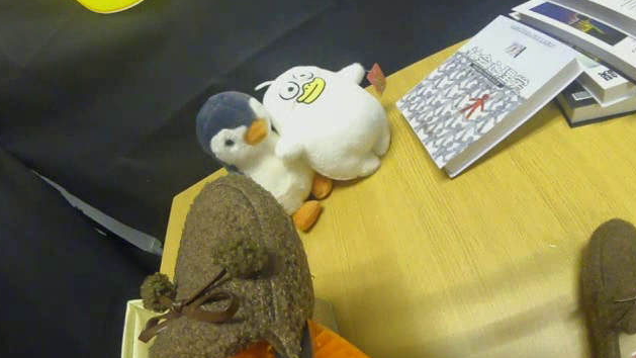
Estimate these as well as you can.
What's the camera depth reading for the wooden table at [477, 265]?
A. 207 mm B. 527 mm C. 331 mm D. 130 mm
C
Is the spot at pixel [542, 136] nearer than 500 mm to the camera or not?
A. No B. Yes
B
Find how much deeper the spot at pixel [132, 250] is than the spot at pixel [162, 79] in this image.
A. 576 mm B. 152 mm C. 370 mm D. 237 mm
D
